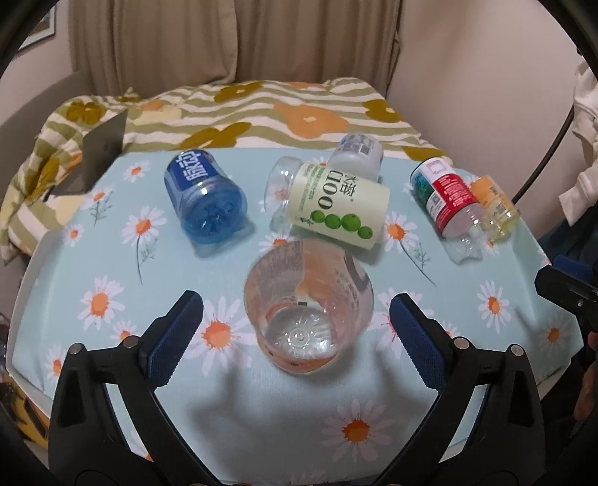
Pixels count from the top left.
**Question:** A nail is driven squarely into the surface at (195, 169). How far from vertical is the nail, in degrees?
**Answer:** approximately 3 degrees

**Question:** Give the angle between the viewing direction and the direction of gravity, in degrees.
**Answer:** approximately 37 degrees

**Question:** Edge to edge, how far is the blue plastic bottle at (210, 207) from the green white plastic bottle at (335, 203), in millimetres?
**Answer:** approximately 17 millimetres

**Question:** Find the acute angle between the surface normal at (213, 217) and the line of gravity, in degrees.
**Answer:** approximately 86 degrees

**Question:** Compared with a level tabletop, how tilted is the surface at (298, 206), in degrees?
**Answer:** approximately 70 degrees

